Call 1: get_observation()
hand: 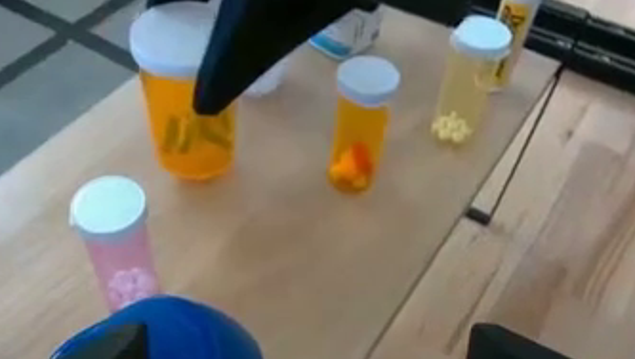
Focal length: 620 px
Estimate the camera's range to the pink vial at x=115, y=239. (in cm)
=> 20.6cm
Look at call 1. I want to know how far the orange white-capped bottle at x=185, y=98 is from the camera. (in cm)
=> 26.2cm
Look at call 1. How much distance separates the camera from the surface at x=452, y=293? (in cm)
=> 44.8cm
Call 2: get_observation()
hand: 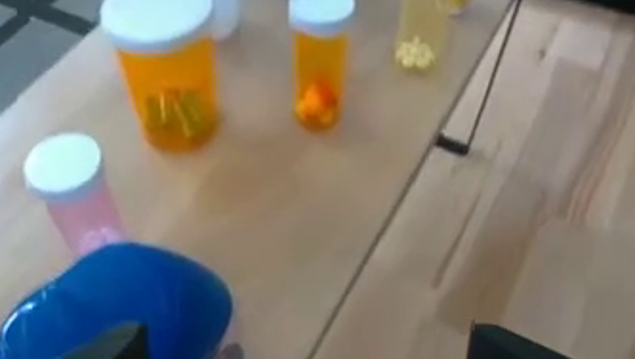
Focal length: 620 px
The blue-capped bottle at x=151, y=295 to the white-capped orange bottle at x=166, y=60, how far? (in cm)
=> 14.0cm
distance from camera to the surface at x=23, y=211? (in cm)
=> 26.5cm
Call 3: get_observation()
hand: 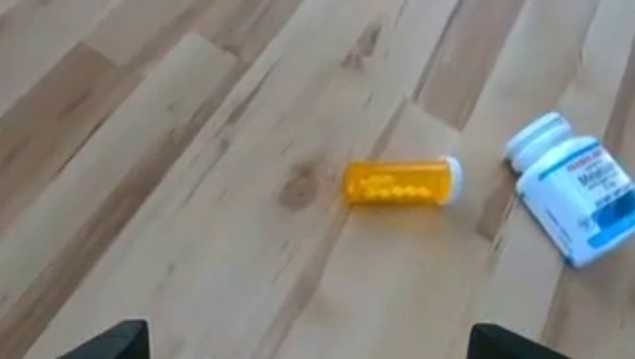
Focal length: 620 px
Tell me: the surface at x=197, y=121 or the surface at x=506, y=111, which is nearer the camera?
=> The surface at x=197, y=121
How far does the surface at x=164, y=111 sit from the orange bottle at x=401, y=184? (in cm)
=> 13.8cm
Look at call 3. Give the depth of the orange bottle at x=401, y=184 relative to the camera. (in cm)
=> 35.0cm
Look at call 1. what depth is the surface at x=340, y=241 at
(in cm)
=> 28.4cm
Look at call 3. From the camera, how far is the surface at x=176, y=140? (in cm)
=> 34.0cm
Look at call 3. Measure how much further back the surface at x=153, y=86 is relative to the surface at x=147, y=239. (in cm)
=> 4.8cm
